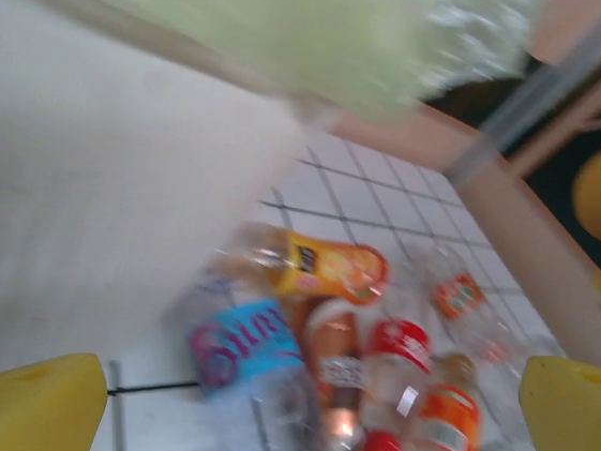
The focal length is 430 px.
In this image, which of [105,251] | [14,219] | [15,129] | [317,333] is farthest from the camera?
[317,333]

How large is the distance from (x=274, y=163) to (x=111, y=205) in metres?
0.055

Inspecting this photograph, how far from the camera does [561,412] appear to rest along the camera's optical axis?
80mm

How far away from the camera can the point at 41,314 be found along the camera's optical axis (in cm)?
17.7

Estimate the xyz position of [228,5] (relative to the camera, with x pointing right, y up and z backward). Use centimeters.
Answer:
(-1.4, 4.2, -8.1)

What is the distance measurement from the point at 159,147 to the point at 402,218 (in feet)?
1.912

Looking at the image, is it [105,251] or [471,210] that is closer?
[105,251]

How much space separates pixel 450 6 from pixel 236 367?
0.751 ft

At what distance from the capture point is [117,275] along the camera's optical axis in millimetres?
172

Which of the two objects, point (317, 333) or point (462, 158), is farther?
point (462, 158)

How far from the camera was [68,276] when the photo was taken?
159 millimetres

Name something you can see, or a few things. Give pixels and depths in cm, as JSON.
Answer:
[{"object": "bin wall", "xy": [105, 208], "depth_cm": 13.3}, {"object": "orange juice bottle", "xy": [325, 267], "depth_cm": 38.5}, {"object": "blue-labelled bottle", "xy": [244, 347], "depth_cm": 27.0}]

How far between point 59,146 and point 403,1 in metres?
0.091

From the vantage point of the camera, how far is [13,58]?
88 mm

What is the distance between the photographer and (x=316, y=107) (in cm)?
12.6

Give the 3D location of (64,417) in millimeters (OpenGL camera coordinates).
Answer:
(-45, -37, -82)

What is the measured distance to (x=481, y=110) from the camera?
0.821 metres

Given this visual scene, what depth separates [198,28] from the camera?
0.275 ft
